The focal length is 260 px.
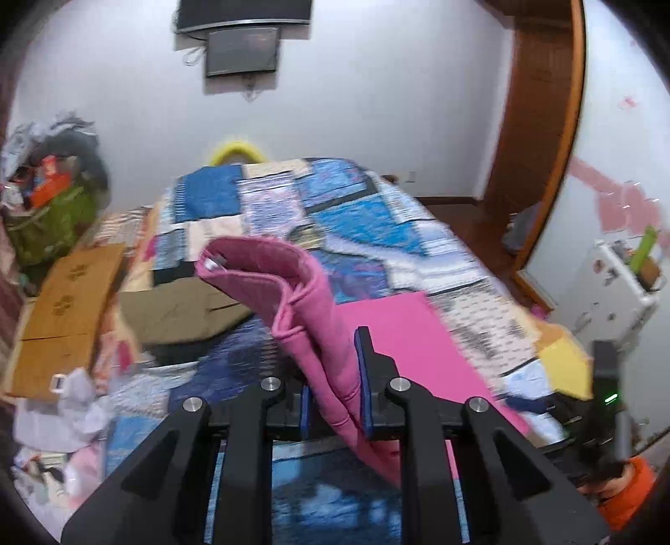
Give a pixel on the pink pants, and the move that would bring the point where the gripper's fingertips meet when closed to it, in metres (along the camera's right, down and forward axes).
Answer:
[318, 331], offset (-0.006, -0.016, -0.052)

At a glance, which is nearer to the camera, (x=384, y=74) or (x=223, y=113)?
(x=223, y=113)

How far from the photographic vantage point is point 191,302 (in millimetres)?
417

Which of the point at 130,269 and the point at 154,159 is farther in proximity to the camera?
the point at 154,159

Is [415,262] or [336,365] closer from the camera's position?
[336,365]

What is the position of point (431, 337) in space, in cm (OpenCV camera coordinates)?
(12.3, 8.7, 30.8)

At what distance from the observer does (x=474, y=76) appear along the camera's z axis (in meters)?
1.411

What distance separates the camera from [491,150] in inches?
73.76

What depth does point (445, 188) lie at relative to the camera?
6.806ft

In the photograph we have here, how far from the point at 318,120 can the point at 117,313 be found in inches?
57.47

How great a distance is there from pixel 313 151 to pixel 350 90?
468 mm

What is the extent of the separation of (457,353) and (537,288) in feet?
4.458

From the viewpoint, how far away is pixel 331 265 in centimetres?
43.6

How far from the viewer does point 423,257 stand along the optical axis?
22.17 inches

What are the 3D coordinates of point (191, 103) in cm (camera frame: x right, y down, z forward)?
(-80.4, -92.2, 103.5)

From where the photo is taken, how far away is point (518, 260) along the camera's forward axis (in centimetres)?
128.0

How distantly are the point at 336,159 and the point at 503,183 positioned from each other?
6.065 feet

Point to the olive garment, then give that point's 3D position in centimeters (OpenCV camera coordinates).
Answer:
(179, 310), at (-28.1, 7.3, 39.8)

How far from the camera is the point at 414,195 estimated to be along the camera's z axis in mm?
2012

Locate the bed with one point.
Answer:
(368, 218)
